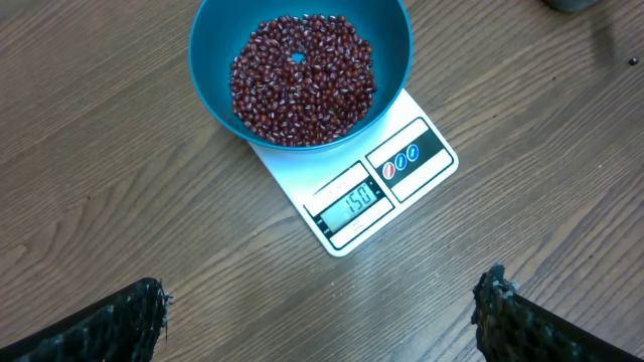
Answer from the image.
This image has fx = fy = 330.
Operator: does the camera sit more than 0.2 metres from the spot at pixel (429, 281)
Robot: Yes.
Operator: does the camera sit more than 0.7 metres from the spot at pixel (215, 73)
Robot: No.
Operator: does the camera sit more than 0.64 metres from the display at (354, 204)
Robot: No.
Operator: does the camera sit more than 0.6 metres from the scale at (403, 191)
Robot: No.
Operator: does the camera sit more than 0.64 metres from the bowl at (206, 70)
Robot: No.
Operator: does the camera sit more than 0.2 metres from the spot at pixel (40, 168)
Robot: Yes.
